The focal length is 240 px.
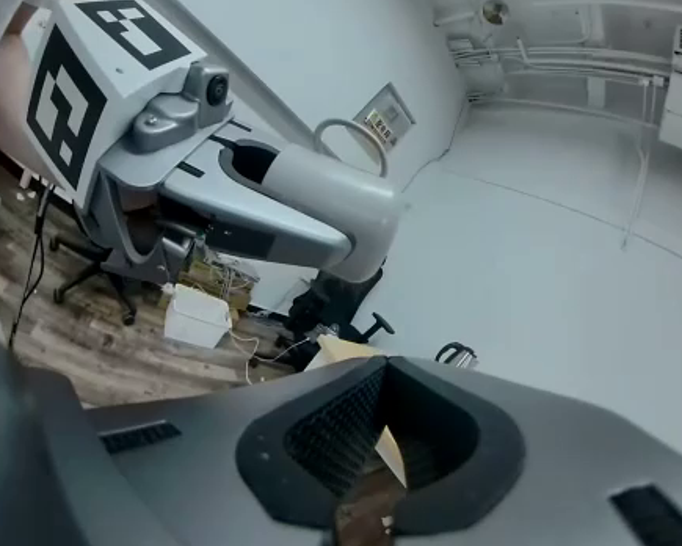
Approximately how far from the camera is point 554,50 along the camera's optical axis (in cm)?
80.5

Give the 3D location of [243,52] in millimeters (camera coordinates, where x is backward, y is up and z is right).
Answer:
(-1027, 1252, -633)

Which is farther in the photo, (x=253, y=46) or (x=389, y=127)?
(x=389, y=127)

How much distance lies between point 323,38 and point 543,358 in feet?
7.831

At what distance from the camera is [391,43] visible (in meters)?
1.273

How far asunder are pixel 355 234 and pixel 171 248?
117mm

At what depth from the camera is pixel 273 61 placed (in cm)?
112.4

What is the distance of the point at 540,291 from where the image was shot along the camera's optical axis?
1112 mm

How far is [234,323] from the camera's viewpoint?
1642 mm

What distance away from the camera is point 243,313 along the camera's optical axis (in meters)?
1.812

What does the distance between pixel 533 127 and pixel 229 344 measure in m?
2.850

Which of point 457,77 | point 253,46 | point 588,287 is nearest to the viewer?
point 588,287

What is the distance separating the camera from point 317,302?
142.4cm

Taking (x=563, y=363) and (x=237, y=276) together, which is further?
(x=237, y=276)

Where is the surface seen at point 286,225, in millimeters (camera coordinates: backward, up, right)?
(-126, 25, -30)

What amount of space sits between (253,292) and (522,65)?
285.3 cm

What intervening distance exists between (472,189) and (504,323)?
1103 mm

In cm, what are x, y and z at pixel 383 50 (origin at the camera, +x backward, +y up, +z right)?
(-129.7, 164.0, 25.2)

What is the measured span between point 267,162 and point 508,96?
254.7 centimetres

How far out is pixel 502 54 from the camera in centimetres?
114.0

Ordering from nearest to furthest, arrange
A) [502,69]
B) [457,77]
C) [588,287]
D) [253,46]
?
[588,287]
[253,46]
[502,69]
[457,77]

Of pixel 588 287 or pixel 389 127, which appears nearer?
pixel 588 287

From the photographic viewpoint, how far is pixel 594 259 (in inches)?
35.73
